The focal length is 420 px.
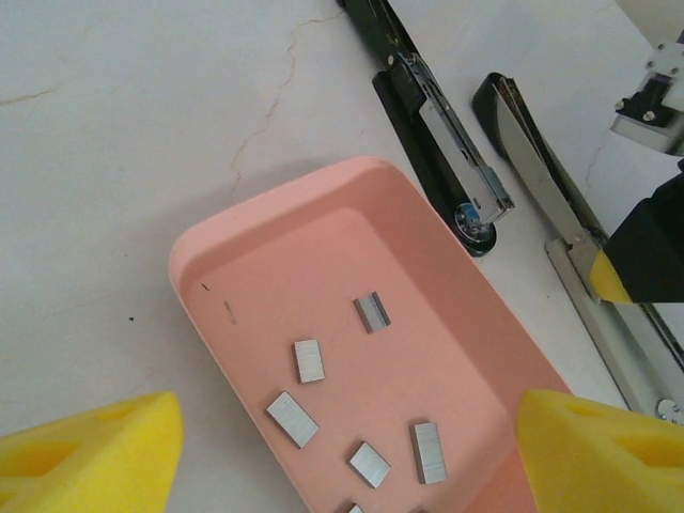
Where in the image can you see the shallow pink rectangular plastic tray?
(230,239)

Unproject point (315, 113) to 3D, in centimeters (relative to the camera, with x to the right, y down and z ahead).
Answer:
(-1.8, -9.5, 28.0)

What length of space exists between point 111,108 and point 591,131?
0.39 meters

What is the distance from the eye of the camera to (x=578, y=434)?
70mm

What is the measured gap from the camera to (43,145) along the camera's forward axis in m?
0.21

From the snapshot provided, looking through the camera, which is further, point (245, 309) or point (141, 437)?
point (245, 309)

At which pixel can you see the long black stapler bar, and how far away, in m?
(428, 160), 0.283 m

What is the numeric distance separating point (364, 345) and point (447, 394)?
52mm

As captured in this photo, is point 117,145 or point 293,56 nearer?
point 117,145

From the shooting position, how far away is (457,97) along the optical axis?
33.8 cm

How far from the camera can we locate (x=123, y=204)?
21.1cm

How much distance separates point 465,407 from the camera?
22.4cm

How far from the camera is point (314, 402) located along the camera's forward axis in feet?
0.66

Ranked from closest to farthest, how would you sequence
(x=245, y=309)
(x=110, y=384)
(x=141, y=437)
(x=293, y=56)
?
1. (x=141, y=437)
2. (x=110, y=384)
3. (x=245, y=309)
4. (x=293, y=56)

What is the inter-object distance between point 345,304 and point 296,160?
0.310 ft

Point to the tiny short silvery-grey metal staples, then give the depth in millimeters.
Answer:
(309, 360), 203 millimeters

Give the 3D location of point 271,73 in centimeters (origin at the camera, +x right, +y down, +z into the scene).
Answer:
(-4.8, -12.3, 28.2)

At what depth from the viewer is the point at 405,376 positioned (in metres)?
0.22

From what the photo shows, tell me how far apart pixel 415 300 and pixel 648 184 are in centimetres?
28.8

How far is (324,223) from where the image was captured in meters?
0.24
